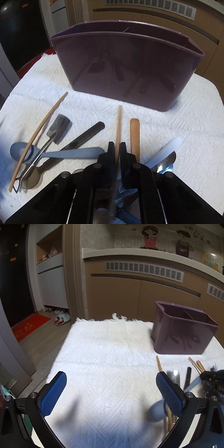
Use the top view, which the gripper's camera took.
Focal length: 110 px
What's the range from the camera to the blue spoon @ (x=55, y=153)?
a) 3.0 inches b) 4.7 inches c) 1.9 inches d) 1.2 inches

b)

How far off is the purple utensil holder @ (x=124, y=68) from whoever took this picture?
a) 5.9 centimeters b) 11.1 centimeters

b)

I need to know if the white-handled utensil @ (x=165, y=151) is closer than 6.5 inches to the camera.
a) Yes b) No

a)

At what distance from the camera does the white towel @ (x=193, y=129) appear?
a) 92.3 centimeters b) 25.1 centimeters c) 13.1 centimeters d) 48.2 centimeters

c)

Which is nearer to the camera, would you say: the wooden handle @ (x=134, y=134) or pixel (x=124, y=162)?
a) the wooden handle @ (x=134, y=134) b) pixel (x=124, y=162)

b)

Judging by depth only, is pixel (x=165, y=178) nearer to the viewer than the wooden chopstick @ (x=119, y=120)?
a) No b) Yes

b)

